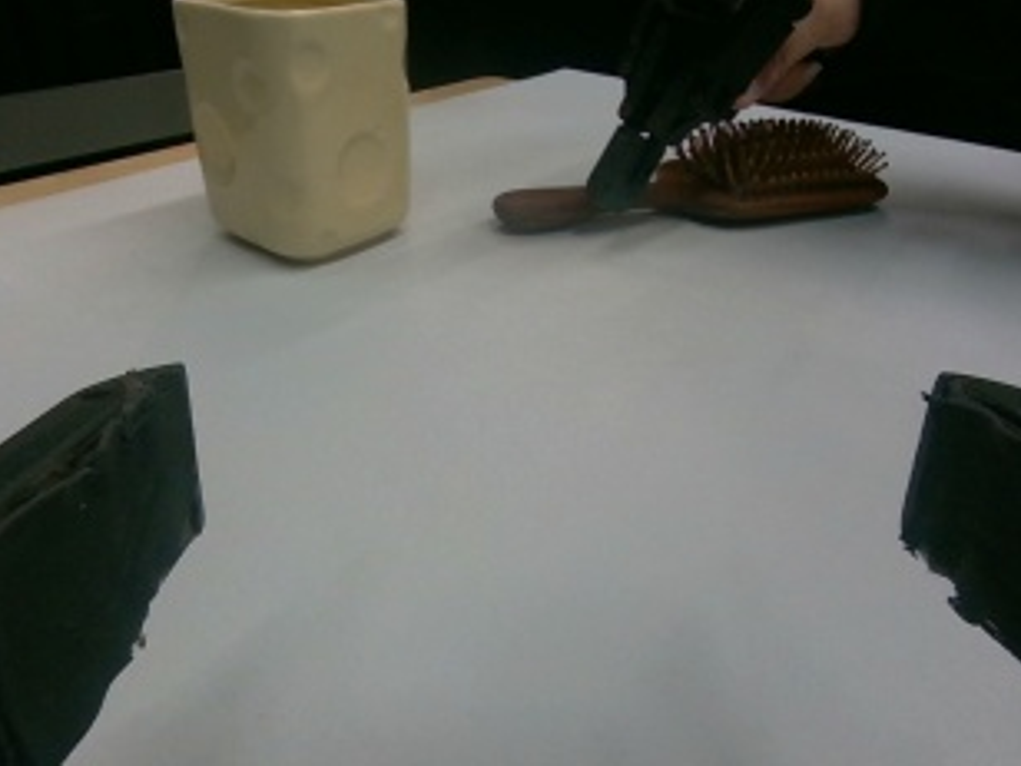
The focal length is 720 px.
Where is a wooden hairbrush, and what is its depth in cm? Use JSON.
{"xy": [760, 170], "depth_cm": 40.1}
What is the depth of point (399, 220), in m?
0.369
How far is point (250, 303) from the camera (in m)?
0.311
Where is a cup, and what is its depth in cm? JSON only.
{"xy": [290, 48], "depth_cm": 28.5}
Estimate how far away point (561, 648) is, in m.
0.174
